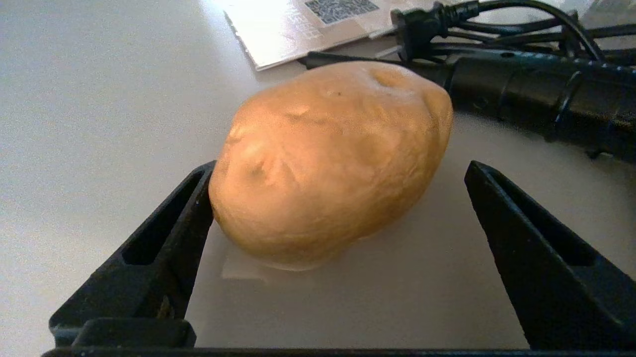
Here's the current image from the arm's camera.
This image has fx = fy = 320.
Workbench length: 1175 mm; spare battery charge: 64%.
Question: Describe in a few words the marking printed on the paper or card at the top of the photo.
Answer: A square QR-style code

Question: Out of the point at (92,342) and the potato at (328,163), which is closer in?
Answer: point at (92,342)

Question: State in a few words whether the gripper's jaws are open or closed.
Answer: Open, spread apart

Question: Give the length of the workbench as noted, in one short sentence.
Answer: The workbench is 1175 mm long.

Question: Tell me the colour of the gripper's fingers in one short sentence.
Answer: The gripper's fingers are black.

